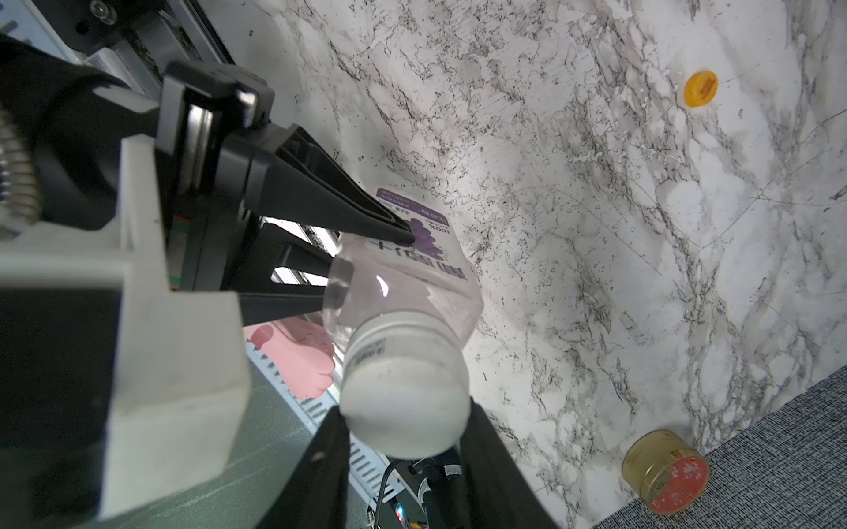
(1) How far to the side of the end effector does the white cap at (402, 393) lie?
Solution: Left: 3 mm.
